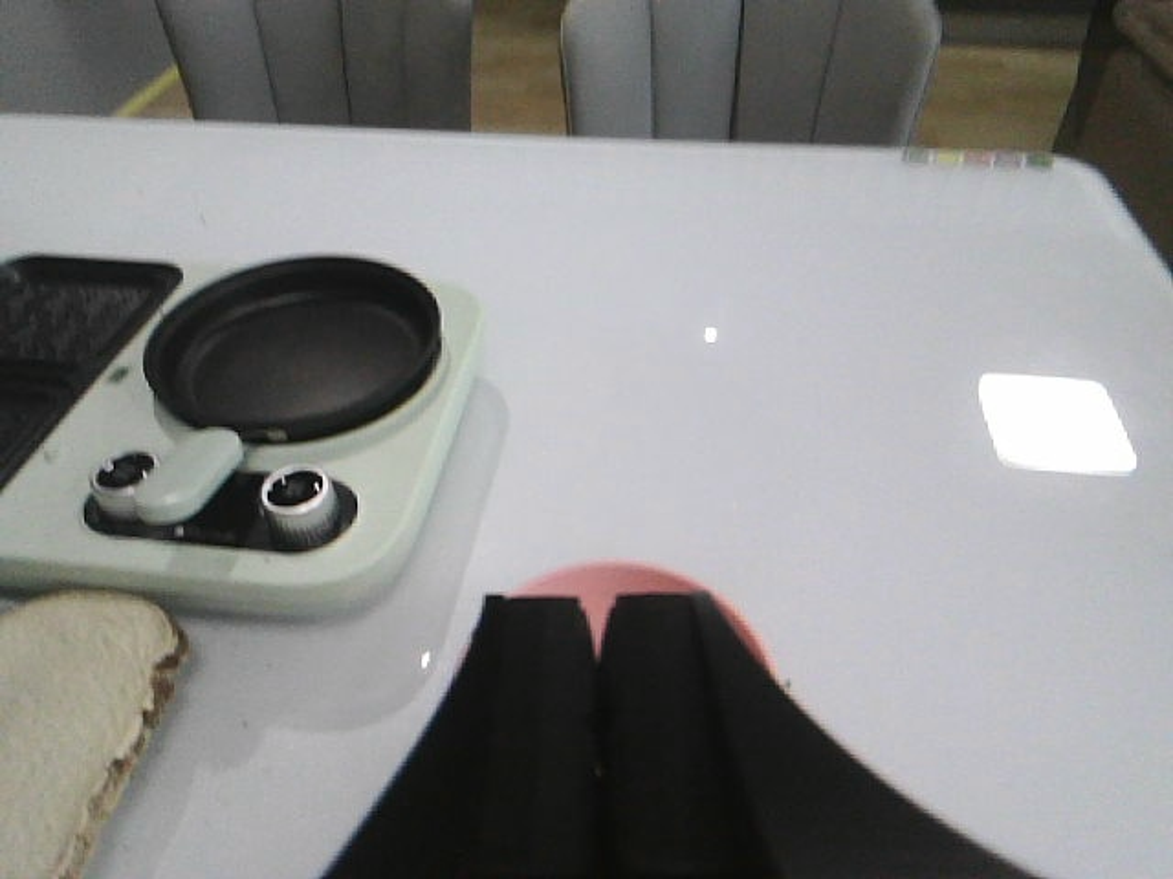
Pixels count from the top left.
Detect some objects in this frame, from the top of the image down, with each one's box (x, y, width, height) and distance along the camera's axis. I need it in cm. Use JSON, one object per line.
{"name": "gray chair", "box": [561, 0, 379, 145], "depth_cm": 121.2}
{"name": "gray chair", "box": [156, 0, 317, 130], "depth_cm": 144.5}
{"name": "black round pan", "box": [145, 258, 295, 185], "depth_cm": 54.9}
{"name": "pink plate", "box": [513, 560, 260, 112], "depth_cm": 41.9}
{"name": "bread slice", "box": [0, 591, 187, 288], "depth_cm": 40.1}

